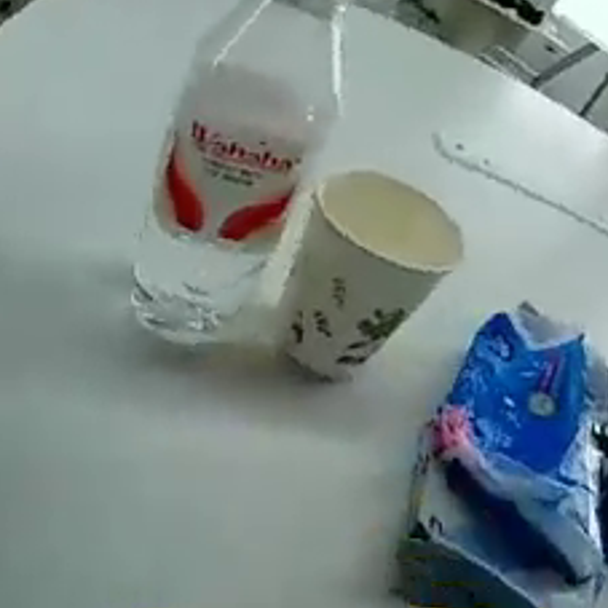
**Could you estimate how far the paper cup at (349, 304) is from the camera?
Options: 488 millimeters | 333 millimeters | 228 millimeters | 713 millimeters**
228 millimeters

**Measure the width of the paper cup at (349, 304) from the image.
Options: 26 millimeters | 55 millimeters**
55 millimeters

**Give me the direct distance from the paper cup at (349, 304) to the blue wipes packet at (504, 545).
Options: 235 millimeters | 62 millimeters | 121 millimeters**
121 millimeters

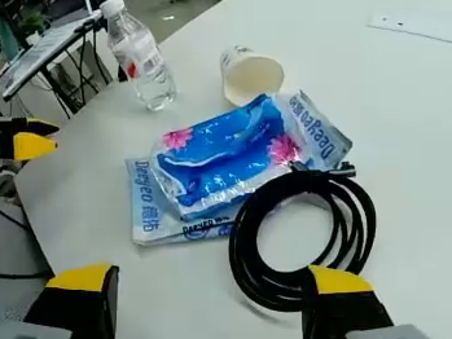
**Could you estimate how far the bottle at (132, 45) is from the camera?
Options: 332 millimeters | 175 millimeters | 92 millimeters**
332 millimeters

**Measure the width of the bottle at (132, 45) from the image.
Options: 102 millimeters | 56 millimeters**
56 millimeters

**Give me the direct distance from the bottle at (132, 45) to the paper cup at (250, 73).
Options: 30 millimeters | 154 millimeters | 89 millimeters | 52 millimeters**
154 millimeters

